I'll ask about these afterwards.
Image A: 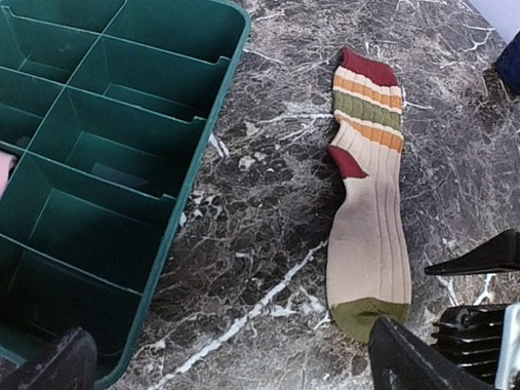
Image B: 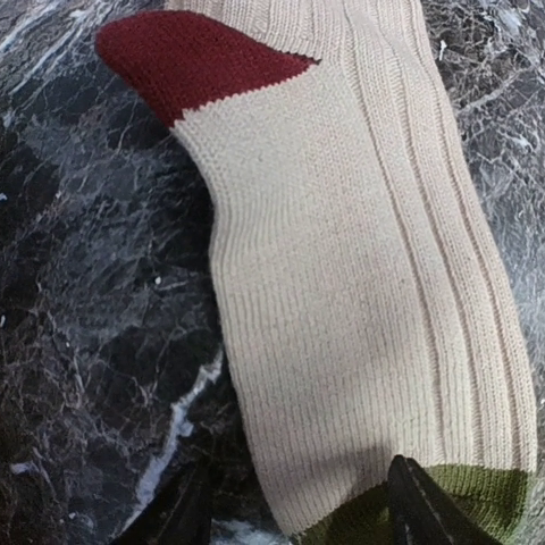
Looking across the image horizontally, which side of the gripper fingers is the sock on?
right
